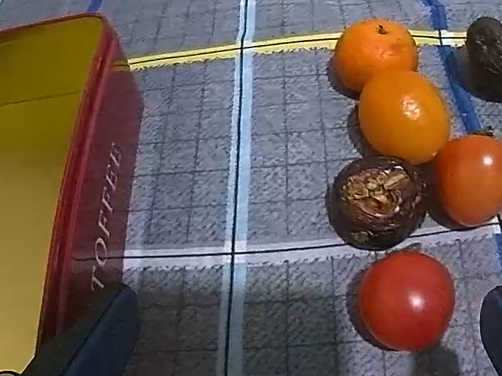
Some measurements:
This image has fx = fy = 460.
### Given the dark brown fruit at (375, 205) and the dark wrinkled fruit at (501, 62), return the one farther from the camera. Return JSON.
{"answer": "dark wrinkled fruit"}

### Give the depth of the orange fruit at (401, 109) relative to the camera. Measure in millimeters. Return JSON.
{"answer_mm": 168}

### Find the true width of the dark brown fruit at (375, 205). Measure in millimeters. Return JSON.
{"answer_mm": 33}

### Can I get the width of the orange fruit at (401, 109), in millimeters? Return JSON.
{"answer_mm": 37}

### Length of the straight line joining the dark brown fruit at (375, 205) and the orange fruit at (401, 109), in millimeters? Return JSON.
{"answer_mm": 38}

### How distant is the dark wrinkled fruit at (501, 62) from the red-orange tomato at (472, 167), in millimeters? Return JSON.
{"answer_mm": 64}

